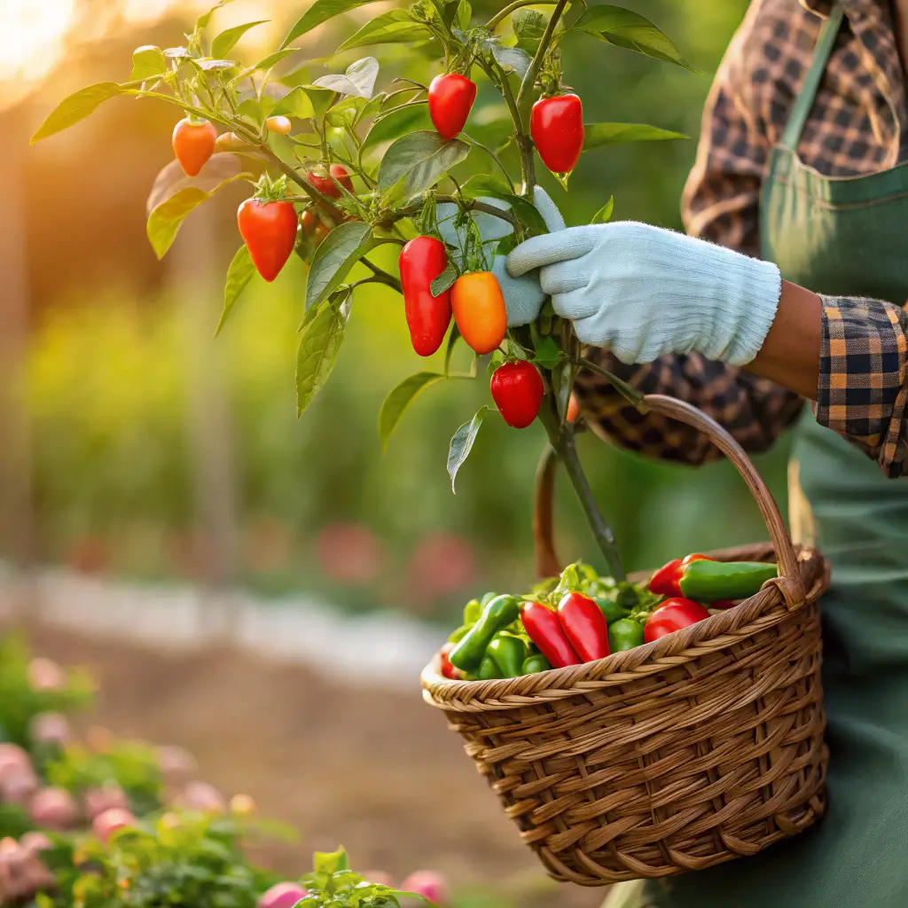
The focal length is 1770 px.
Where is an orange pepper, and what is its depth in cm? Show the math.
Location: (480, 310)
Edges: (472, 272), (488, 352)
Size in the image = √((488 - 472)² + (352 - 272)²) = 82 px
Physical size ≈ 5.6 cm
Depth = focal length · physical size / size in the image = 1770 · 5.6 / 82 = 120.9 cm
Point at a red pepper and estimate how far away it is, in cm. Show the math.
Location: (420, 293)
Edges: (420, 236), (428, 355)
Size in the image = √((428 - 420)² + (355 - 236)²) = 119 px
Physical size ≈ 8.4 cm
Depth = focal length · physical size / size in the image = 1770 · 8.4 / 119 = 124.9 cm
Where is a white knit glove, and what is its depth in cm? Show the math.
Location: (654, 290)
Edges: (507, 260), (774, 317)
Size in the image = √((774 - 507)² + (317 - 260)²) = 273 px
Physical size ≈ 19.7 cm
Depth = focal length · physical size / size in the image = 1770 · 19.7 / 273 = 127.7 cm
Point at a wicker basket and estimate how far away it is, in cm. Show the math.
Location: (665, 725)
Edges: (523, 831), (825, 588)
Size in the image = √((825 - 523)² + (831 - 588)²) = 388 px
Physical size ≈ 27.4 cm
Depth = focal length · physical size / size in the image = 1770 · 27.4 / 388 = 125.0 cm
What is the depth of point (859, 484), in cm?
145.8
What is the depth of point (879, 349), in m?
1.29
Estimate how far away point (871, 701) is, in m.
1.38
